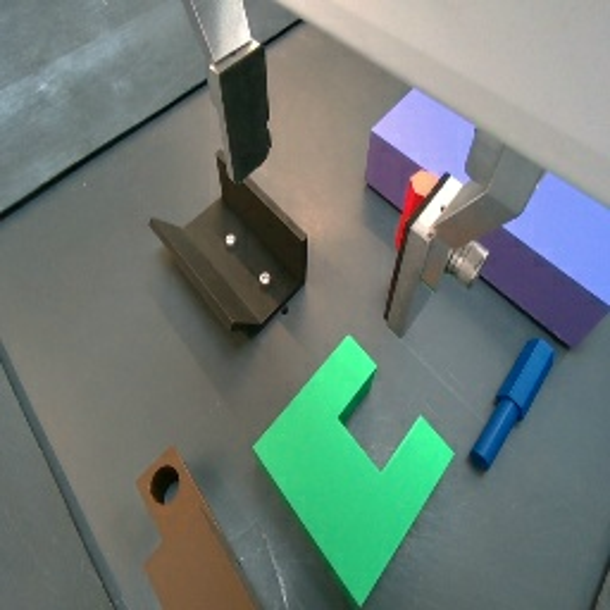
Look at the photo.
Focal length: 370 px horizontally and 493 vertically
Q: What's the straight distance from pixel (x=268, y=22) over to pixel (x=503, y=237)? Measure in centimetres. No need to be exact. Say it as you would aloud.
A: Forty centimetres
Q: Find the depth of pixel (x=363, y=370). Measure in centimetres. No need to be exact. Say it as you would aloud.
A: Twenty-eight centimetres
Q: What's the depth of pixel (x=268, y=22) in this frame? Measure in centimetres. No need to be exact. Say it as you would aloud.
A: Fifty-three centimetres
Q: For the log: distance between pixel (x=518, y=463) and pixel (x=346, y=296)? Measure in centimetres. No need to be exact. Say it as you would aloud.
A: Seventeen centimetres
Q: Is pixel (x=503, y=237) nearer the camera than pixel (x=315, y=472) is?
A: No
Q: I want to know how far pixel (x=125, y=418) is from the camera. Measure in centimetres. No need to be exact. Say it as you would aloud.
A: Thirty centimetres
Q: Estimate the depth separation of pixel (x=346, y=296) relative to pixel (x=518, y=463). Measure in centimetres. No need to be exact. Say it as you would aloud.
A: Seven centimetres
Q: Say how far pixel (x=363, y=370) is from pixel (x=315, y=472). Measure in centimetres. No need to be exact. Say it as you would aloud.
A: Seven centimetres
